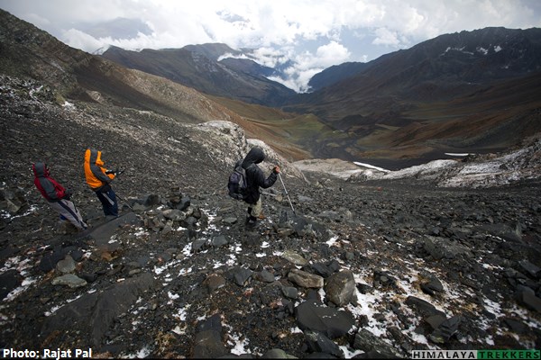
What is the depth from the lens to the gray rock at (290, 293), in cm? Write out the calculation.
Opposite edges: (282, 292), (298, 292)
Physical size across the line of sight ≈ 34.1 cm
Size in pixels = 298 - 282 = 16 px
Focal length ≈ 270 px
Depth = focal length · physical size / size in pixels = 270 · 34.1 / 16 = 575.4 cm
